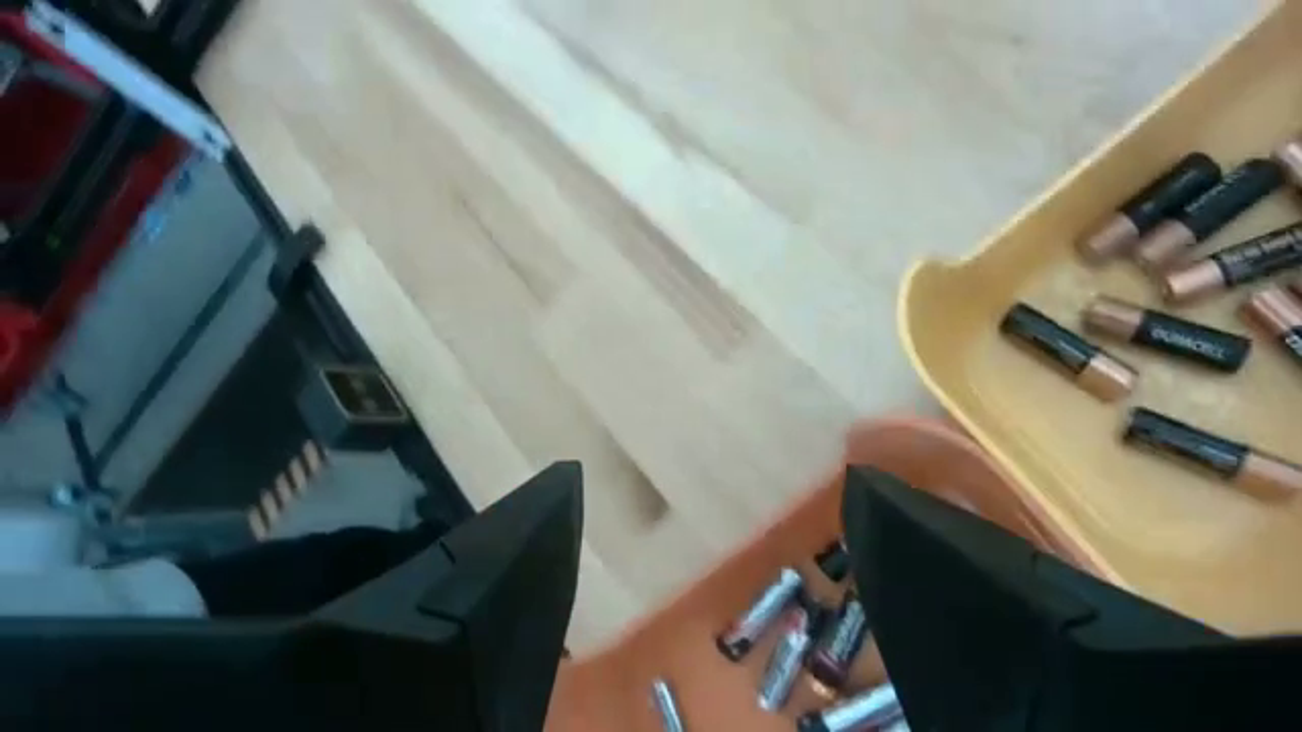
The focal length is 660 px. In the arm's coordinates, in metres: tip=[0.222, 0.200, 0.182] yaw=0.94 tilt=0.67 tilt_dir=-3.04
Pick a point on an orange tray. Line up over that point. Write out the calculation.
Orange tray: at (916, 448)
Spot straight below the gripper: (893, 461)
Gap right in the picture ≈ 0.017 m
Gap up in the picture ≈ 0.006 m
Picture right, in the arm's axes = (cos(yaw), sin(yaw)) = (cos(0.94), sin(0.94)) = (0.590, 0.808)
Picture up, in the arm's axes = (-sin(yaw), cos(yaw)) = (-0.808, 0.590)
Move = gap right × picture right + gap up × picture up = 0.017 × (0.590, 0.808) + 0.006 × (-0.808, 0.590) = (0.005, 0.017) m
Goal = tip + move = (0.222, 0.200) + (0.005, 0.017) = (0.227, 0.217) m
Distance to move = √(0.005² + 0.017²) = 0.018 m
Lined up to begin with (within 0.02 m)? 0.018 < 0.02, so yes
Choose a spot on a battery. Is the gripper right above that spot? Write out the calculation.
Battery: at (735, 641)
Spot straight below the gripper: (893, 461)
Gap right in the picture ≈ -0.067 m
Gap up in the picture ≈ -0.078 m
Picture right, in the arm's axes = (cos(yaw), sin(yaw)) = (cos(0.94), sin(0.94)) = (0.590, 0.808)
Picture up, in the arm's axes = (-sin(yaw), cos(yaw)) = (-0.808, 0.590)
Move = gap right × picture right + gap up × picture up = -0.067 × (0.590, 0.808) + (-0.078) × (-0.808, 0.590) = (0.023, -0.100) m
Goal = tip + move = (0.222, 0.200) + (0.023, -0.100) = (0.245, 0.100) m
Distance to move = √(0.023² + (-0.100)²) = 0.103 m
Lined up (within 0.02 m)? 0.103 ≥ 0.02, so no
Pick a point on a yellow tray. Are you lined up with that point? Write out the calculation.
Yellow tray: at (1195, 545)
Spot straight below the gripper: (893, 461)
Gap right in the picture ≈ 0.100 m
Gap up in the picture ≈ -0.028 m
Picture right, in the arm's axes = (cos(yaw), sin(yaw)) = (cos(0.94), sin(0.94)) = (0.590, 0.808)
Picture up, in the arm's axes = (-sin(yaw), cos(yaw)) = (-0.808, 0.590)
Move = gap right × picture right + gap up × picture up = 0.100 × (0.590, 0.808) + (-0.028) × (-0.808, 0.590) = (0.082, 0.064) m
Goal = tip + move = (0.222, 0.200) + (0.082, 0.064) = (0.304, 0.264) m
Distance to move = √(0.082² + 0.064²) = 0.104 m
Lined up (within 0.02 m)? 0.104 ≥ 0.02, so no
